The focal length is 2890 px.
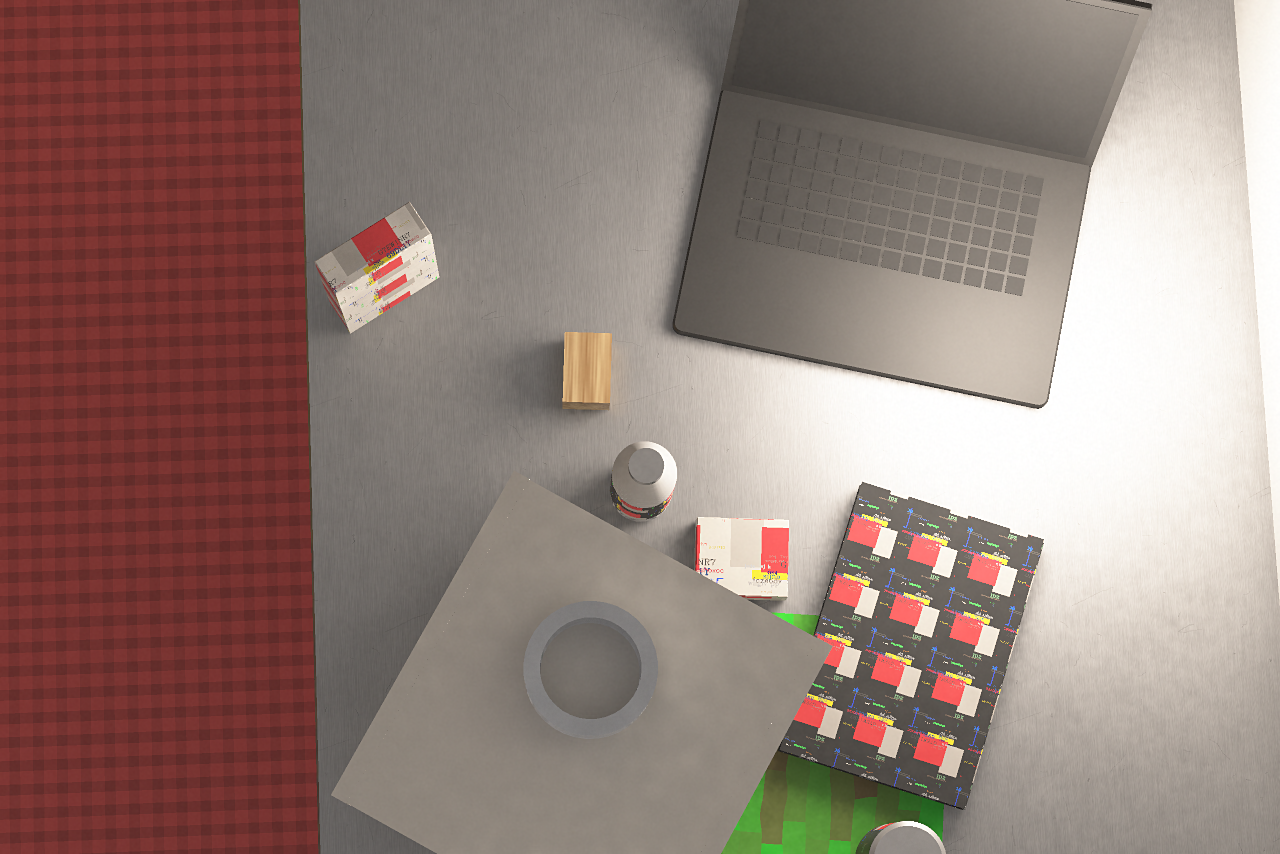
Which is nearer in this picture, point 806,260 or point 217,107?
point 806,260

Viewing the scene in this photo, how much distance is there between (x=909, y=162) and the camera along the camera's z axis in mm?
2629

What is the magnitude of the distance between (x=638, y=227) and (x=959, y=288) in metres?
0.295

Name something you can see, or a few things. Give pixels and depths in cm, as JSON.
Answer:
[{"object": "laptop", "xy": [905, 184], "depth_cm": 262.5}, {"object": "block", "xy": [587, 371], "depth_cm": 256.3}]

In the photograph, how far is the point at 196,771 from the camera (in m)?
3.259

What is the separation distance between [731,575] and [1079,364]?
1.229 ft

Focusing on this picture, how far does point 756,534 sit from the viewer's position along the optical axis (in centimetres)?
255.4

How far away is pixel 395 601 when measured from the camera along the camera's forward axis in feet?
8.416

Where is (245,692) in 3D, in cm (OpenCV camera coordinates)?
(-44.6, 30.0, 327.4)

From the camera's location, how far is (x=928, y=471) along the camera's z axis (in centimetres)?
259.8

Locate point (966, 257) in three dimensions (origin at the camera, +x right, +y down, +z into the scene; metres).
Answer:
(0.295, -0.153, 2.617)

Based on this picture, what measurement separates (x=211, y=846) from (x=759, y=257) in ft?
3.500

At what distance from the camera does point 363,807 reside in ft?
7.172

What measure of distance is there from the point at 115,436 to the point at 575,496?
0.912 metres

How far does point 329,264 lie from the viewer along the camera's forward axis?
2.432 m

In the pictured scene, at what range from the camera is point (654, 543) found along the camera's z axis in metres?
2.580

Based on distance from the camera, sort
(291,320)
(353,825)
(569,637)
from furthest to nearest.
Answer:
1. (291,320)
2. (353,825)
3. (569,637)

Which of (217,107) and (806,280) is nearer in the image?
(806,280)
